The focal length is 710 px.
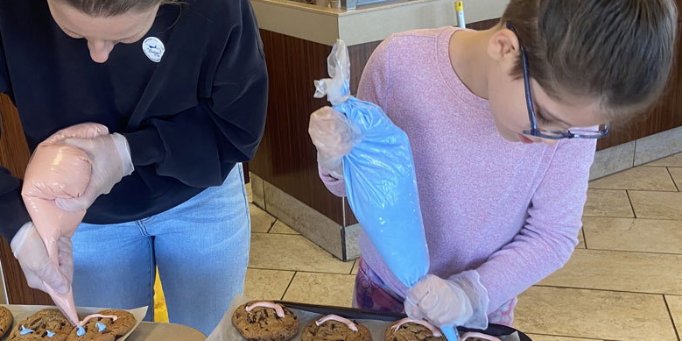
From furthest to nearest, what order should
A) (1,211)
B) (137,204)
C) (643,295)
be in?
(643,295), (137,204), (1,211)

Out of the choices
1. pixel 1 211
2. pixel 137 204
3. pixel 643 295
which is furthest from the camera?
pixel 643 295

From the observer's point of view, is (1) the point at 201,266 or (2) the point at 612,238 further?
(2) the point at 612,238

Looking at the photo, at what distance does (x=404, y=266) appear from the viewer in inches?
43.8

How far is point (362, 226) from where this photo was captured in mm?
1109

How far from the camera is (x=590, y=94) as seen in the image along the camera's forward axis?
0.92 meters

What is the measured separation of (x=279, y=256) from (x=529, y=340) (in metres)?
1.94

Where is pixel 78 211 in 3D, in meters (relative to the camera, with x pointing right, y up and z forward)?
(-0.41, -0.06, 1.08)

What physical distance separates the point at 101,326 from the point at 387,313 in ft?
1.55

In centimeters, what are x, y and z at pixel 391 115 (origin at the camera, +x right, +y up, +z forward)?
(9, 10, 123)

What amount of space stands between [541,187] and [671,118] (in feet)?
9.56

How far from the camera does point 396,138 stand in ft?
3.38

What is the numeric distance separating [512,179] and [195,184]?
21.2 inches

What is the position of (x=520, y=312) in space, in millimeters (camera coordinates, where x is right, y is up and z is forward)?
(621, -491, 2514)

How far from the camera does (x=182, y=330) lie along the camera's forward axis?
119 centimetres

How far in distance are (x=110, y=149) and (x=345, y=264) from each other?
1843 millimetres

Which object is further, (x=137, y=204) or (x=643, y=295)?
(x=643, y=295)

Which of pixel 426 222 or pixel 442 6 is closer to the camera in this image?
pixel 426 222

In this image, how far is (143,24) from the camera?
39.7 inches

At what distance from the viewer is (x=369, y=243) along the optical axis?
134 cm

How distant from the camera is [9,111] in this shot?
5.37ft

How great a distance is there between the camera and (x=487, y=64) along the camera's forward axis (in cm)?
108

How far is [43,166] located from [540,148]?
774 mm
